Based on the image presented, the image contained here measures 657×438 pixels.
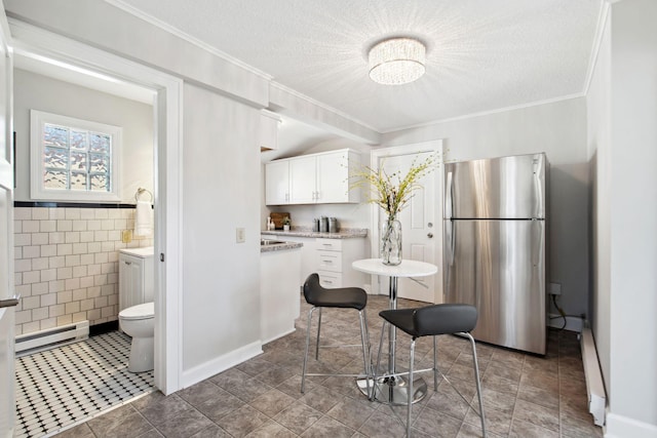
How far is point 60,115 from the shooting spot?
9.10 ft

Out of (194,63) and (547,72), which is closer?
(194,63)

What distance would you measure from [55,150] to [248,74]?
1.95 meters

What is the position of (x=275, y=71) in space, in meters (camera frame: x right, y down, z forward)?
(-0.43, -1.22, 2.51)

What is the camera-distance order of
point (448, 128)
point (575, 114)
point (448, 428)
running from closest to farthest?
point (448, 428) → point (575, 114) → point (448, 128)

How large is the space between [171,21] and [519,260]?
3053 millimetres

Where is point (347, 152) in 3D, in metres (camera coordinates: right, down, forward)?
(0.28, -0.98, 4.46)

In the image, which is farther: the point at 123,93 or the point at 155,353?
the point at 123,93

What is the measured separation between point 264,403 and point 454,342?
182cm

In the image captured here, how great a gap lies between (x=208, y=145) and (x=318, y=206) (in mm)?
3183

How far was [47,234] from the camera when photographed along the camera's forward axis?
106 inches

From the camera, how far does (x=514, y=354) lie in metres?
2.57

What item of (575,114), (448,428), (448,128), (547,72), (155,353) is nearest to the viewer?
(448,428)

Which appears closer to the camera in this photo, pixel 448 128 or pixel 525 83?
pixel 525 83

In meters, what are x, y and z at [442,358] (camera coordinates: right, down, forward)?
(0.94, 1.14, 2.50)

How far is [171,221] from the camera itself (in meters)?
1.99

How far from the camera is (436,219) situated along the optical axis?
391cm

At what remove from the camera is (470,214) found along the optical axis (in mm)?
2775

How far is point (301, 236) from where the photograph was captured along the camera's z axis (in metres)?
4.72

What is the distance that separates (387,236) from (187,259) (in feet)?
4.63

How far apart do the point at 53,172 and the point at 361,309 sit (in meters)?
3.00

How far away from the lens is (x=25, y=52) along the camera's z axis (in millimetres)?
1528

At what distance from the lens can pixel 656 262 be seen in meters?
1.50
